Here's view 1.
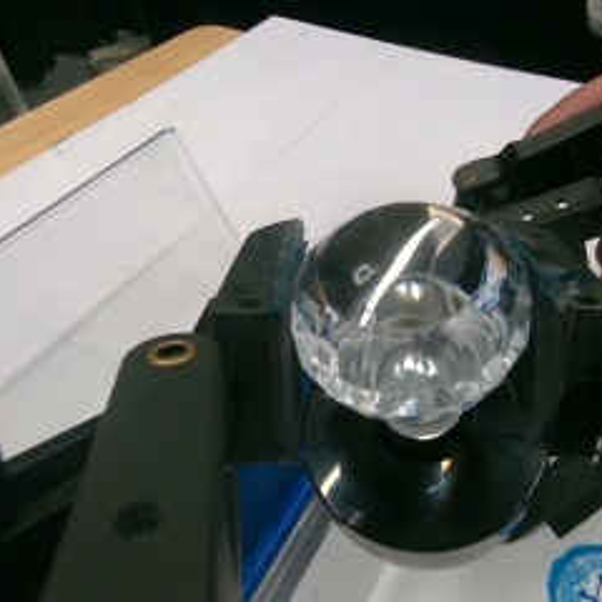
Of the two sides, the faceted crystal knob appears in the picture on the right.
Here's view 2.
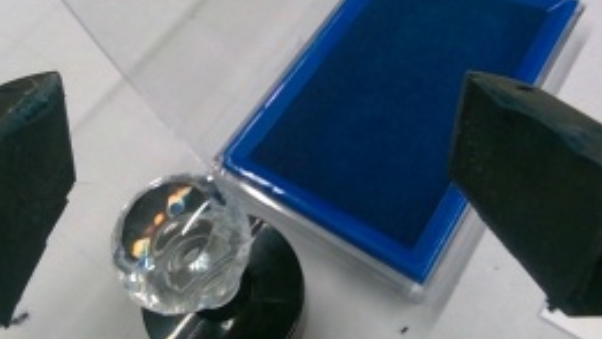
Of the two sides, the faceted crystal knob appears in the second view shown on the left.
